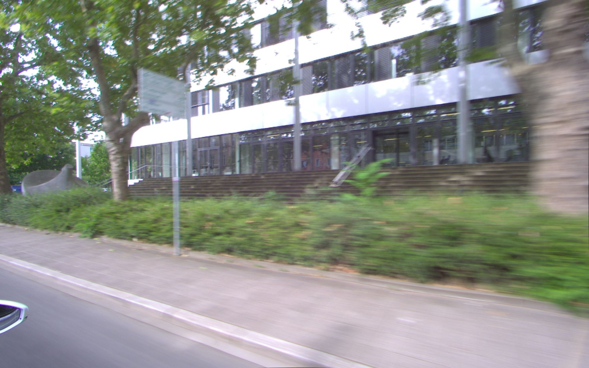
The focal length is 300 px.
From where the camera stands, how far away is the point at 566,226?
3392 millimetres

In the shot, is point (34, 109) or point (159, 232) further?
point (34, 109)

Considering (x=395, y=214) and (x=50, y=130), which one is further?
(x=50, y=130)

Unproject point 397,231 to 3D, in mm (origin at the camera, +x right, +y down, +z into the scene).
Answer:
(1442, 568, 4229)

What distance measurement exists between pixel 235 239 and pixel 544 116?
507 cm

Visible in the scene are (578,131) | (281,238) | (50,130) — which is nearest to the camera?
(578,131)

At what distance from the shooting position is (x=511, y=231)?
355 cm

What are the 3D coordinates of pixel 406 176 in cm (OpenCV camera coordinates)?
(439, -51, 1185)

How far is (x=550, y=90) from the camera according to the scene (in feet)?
12.5

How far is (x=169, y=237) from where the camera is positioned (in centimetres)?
683

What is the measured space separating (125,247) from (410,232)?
6.50 meters

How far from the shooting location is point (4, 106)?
14073 mm

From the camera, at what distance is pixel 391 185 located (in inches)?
453

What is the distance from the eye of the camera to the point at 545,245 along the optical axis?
3.37 metres

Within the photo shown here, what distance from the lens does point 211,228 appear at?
642 cm

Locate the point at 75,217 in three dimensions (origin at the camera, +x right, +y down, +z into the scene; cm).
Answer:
(-658, 81, 904)

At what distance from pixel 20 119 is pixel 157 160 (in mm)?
12050

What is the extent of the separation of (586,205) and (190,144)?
63.6ft

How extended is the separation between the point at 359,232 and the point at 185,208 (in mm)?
5097

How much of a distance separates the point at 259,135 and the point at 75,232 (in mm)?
17372

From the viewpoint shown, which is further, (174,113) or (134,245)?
(134,245)

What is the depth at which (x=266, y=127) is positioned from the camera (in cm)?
2122

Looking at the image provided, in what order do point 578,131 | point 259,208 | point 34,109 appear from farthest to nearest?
point 34,109 > point 259,208 > point 578,131
